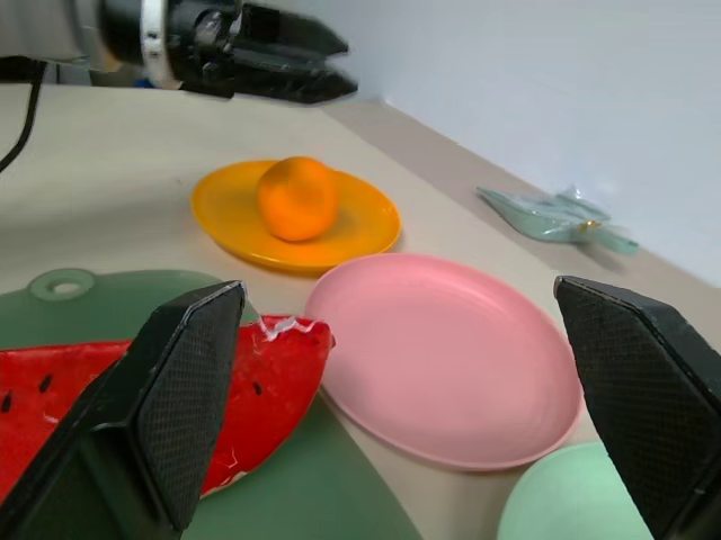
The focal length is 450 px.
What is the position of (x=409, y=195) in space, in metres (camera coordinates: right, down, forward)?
(0.071, -0.092, 0.569)

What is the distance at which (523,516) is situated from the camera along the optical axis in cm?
22.3

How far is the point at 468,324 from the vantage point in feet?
1.192

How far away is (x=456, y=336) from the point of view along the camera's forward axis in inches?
13.69

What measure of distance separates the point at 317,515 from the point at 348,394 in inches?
3.01

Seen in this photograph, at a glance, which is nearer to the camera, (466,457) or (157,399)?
(157,399)

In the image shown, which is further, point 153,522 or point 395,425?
point 395,425

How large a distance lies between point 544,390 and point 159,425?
0.301m

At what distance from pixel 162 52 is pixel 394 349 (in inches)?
9.29

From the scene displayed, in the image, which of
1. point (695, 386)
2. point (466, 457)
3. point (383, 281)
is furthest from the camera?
point (383, 281)

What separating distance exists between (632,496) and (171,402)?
0.075m

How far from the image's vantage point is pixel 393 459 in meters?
0.248

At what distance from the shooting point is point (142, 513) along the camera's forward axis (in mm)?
61

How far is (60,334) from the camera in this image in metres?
0.276

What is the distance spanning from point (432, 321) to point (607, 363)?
0.279 m

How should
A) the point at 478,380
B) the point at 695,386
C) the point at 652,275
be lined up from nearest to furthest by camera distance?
the point at 695,386 < the point at 478,380 < the point at 652,275

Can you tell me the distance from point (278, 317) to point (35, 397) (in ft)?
0.334

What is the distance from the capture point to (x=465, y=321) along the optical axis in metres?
0.366

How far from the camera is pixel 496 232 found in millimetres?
528

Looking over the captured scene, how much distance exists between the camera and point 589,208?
0.623 meters

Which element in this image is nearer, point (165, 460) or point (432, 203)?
point (165, 460)

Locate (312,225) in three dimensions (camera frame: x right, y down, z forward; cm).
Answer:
(-3.7, -3.8, 40.3)

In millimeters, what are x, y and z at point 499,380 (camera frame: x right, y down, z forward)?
(103, 80, 315)
